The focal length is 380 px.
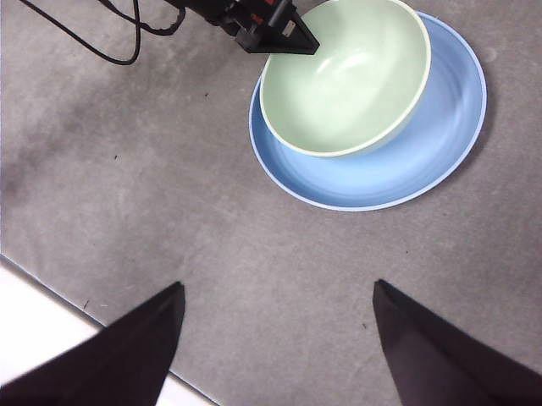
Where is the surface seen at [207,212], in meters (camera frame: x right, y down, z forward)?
(-0.069, 0.011, 0.373)

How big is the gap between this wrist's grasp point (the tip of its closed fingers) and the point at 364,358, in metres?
0.203

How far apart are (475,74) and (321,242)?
7.40 inches

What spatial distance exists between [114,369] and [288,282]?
254 millimetres

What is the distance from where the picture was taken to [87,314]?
37.6 centimetres

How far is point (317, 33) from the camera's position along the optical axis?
0.352 metres

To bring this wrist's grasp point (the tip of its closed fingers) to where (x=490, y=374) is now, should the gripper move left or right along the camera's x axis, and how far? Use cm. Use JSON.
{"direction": "right", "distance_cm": 3.9}

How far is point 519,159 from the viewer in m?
0.306

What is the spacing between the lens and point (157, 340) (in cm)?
10.0

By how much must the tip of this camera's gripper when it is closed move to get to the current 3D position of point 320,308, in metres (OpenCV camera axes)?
(0.034, 0.058, 0.191)

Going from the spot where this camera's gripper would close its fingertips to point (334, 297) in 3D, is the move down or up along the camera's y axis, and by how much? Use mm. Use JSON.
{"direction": "down", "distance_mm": 49}

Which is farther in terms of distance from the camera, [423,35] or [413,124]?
[413,124]

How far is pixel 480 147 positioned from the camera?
318 millimetres

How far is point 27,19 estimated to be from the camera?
566 mm

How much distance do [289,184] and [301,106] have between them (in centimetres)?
7.9

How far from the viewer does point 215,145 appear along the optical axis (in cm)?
39.5

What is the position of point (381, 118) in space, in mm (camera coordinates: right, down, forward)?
(91, -73, 334)

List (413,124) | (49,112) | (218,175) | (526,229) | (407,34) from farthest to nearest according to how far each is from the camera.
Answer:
(49,112)
(218,175)
(413,124)
(407,34)
(526,229)

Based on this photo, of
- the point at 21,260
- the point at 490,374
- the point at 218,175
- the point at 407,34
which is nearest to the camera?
the point at 490,374

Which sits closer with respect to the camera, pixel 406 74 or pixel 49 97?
pixel 406 74

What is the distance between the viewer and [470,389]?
0.231 ft

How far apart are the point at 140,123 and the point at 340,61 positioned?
0.756 ft

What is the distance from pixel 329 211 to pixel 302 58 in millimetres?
147

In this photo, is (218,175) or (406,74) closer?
(406,74)

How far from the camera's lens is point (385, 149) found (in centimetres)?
33.6

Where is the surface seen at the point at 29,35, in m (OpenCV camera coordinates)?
(-0.358, -0.240, 0.550)

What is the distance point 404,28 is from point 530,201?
16.8 centimetres
